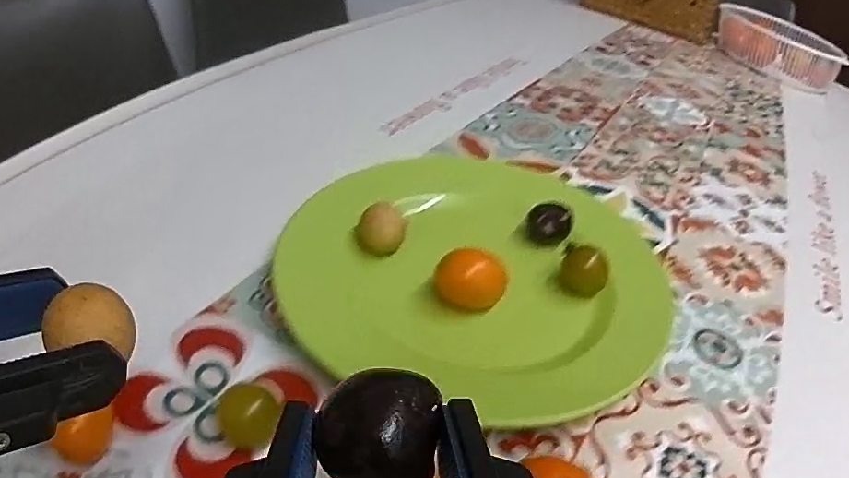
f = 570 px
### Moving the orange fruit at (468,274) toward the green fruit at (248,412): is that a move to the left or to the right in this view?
left

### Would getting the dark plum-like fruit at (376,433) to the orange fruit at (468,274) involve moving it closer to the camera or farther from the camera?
farther

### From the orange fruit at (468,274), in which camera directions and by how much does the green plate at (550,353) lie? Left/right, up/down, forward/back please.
4.1 cm right, then 4.0 cm down, then 1.1 cm back

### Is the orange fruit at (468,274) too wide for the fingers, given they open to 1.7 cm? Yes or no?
yes

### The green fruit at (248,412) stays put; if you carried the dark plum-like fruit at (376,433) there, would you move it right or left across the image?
left

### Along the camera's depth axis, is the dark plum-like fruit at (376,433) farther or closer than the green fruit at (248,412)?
closer

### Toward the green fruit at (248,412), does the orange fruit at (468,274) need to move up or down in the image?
down

